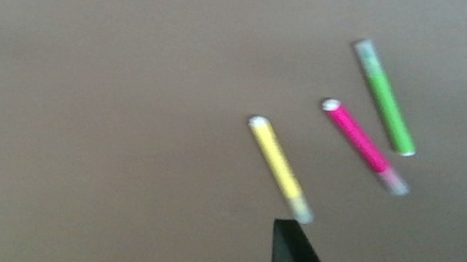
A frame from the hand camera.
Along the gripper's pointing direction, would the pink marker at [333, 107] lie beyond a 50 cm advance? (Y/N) N
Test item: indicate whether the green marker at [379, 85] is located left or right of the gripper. Right
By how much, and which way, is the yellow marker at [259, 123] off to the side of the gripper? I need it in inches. Right 4.3 in
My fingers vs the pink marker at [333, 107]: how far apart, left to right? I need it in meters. Right 0.183 m
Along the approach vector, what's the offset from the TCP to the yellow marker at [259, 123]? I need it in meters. Approximately 0.325 m
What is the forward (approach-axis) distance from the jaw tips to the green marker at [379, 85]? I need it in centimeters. Approximately 31.0 cm
